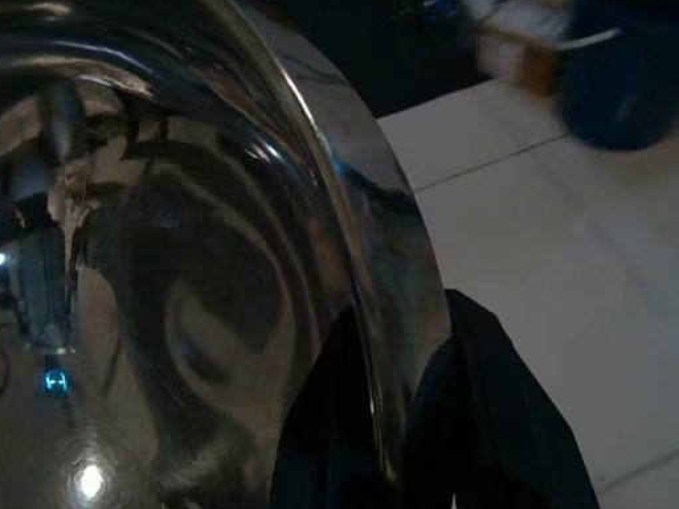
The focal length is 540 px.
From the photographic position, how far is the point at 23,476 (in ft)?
0.501

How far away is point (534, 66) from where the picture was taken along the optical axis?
42.13 inches

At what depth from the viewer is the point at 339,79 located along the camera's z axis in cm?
7.7

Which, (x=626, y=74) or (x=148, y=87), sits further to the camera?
(x=626, y=74)

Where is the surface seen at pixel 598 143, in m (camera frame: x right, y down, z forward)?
(0.498, -0.213, 1.016)

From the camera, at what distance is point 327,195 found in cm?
6.8

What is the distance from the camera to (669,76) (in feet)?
2.802

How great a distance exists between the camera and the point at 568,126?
1.044 metres

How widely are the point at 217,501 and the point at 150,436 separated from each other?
0.081 feet

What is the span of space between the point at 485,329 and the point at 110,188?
10.8 cm

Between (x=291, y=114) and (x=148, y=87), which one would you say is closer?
(x=291, y=114)

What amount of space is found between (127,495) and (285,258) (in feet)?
0.250

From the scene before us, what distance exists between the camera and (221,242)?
126 mm

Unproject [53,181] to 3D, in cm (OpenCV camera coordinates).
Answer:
(-7.9, -2.0, 15.0)

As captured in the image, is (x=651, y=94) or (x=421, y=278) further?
(x=651, y=94)

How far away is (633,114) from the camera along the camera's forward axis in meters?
0.936

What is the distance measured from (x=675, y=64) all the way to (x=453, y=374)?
97.4 centimetres
